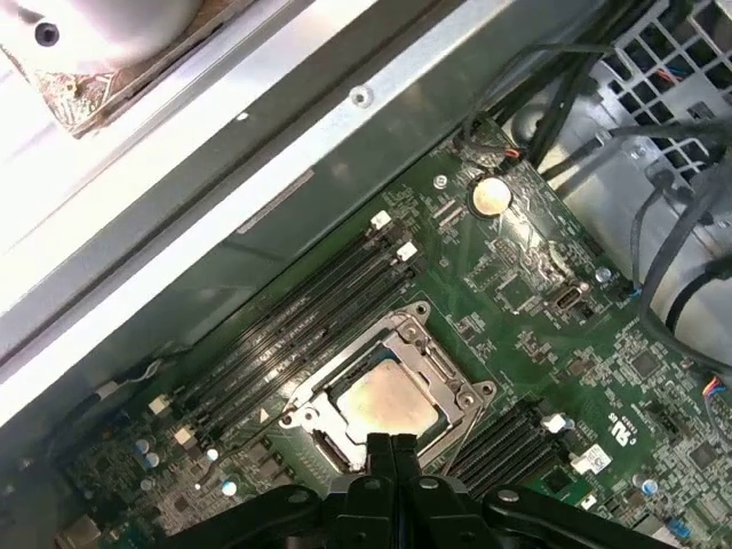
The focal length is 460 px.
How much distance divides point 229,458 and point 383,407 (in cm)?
8.9

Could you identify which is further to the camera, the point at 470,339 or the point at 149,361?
the point at 470,339

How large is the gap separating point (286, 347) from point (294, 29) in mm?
190

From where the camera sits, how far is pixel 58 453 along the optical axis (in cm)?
22.0

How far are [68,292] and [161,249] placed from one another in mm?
22

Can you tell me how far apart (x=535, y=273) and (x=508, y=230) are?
0.091 feet

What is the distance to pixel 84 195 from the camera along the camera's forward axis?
0.27 m

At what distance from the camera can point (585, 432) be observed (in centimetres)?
24.3

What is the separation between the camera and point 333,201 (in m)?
0.20

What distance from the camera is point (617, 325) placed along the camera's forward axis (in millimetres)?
243

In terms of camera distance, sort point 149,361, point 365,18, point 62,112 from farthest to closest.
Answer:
point 62,112
point 149,361
point 365,18

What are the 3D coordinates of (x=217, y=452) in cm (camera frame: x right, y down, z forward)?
(-7.9, 9.3, 24.4)

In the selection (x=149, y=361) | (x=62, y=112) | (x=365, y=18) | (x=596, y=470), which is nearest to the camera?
(x=365, y=18)

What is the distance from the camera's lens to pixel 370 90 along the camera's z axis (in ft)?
0.32

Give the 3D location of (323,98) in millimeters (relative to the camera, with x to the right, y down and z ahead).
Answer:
(-9, -39, 97)

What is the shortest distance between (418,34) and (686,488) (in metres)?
0.27

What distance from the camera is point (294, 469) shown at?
245 mm

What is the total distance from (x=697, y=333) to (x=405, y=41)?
0.835 feet

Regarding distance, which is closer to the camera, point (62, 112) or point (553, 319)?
point (553, 319)

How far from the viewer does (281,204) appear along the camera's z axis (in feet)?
0.48

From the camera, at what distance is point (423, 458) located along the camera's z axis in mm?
242

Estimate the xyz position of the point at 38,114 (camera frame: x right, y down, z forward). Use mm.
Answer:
(-198, -101, 274)

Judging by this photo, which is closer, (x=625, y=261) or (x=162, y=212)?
(x=162, y=212)
